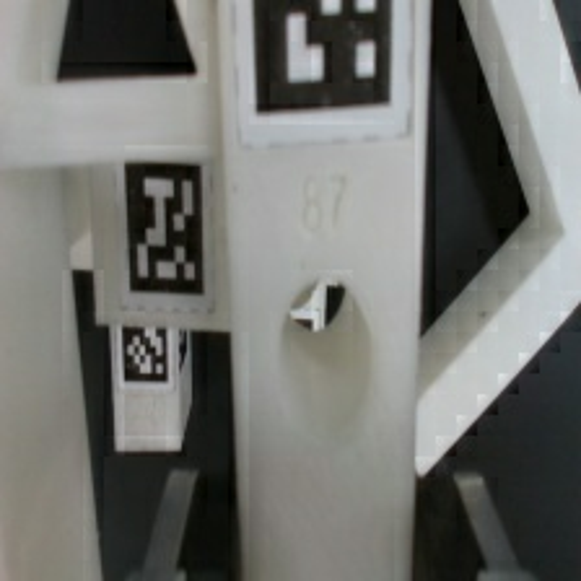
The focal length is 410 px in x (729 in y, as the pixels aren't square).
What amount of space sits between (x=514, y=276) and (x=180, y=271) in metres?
0.154

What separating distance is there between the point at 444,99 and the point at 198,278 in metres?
0.142

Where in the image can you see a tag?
[325, 53]

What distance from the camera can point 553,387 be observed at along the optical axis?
0.730ft

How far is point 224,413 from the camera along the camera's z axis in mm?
225

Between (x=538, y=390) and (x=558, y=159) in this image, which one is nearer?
(x=558, y=159)

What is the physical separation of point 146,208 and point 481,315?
0.153 metres

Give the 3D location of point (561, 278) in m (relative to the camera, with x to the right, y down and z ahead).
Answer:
(0.118, -0.002, 0.182)

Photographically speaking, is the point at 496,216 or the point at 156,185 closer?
the point at 156,185

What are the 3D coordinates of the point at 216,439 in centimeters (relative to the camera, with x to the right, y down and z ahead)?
(-4.3, 4.8, 22.8)

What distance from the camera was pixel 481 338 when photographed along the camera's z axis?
18.6cm

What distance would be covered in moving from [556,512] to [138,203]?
0.243 metres

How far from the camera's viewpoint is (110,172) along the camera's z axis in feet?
0.352

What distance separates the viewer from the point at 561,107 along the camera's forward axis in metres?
0.172

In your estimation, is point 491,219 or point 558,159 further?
point 491,219

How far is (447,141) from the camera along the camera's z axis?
0.666 ft

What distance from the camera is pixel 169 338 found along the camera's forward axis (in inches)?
7.45

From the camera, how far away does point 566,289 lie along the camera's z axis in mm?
183
